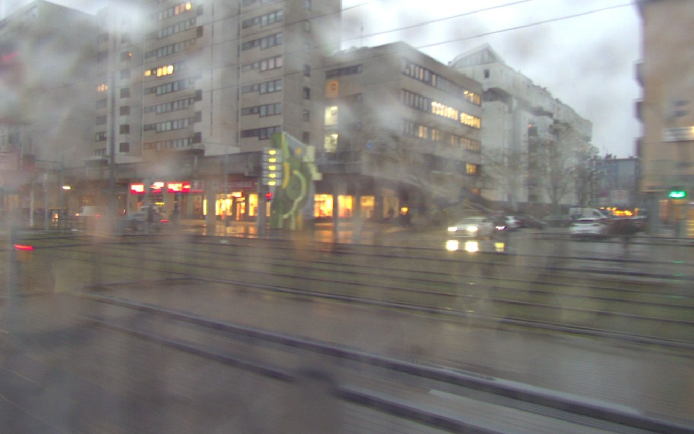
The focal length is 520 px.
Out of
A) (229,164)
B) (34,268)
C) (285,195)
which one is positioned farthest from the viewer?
(229,164)

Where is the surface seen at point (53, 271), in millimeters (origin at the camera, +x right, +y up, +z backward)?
(-6895, -1253, -11631)

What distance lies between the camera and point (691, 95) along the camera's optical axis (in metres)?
31.5

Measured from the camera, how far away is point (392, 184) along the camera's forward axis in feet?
162

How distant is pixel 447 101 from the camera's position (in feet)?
237

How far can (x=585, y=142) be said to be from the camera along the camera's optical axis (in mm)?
35333

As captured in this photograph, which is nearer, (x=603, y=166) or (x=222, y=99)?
(x=603, y=166)

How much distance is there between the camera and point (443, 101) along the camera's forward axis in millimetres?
71190

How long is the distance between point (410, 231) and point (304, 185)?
934 centimetres

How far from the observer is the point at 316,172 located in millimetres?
42661

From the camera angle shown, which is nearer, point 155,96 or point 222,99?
point 222,99

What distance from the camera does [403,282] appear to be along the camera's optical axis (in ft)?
36.8

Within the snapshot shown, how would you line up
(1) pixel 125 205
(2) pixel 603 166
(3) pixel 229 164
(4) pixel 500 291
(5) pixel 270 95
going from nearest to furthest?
(4) pixel 500 291 → (2) pixel 603 166 → (3) pixel 229 164 → (5) pixel 270 95 → (1) pixel 125 205

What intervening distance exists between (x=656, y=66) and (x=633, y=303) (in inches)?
1118

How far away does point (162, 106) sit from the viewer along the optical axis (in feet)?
251

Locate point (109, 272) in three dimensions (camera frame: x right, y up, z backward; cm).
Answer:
(-555, -127, -1167)

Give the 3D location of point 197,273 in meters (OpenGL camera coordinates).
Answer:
(-3.57, -1.32, -12.14)

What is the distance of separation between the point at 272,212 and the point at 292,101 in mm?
21831

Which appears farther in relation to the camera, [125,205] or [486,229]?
[125,205]

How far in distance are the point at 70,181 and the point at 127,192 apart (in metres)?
6.61

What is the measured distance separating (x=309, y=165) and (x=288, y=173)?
7.93 feet

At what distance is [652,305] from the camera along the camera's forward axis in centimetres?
920

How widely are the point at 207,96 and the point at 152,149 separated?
16.7 meters
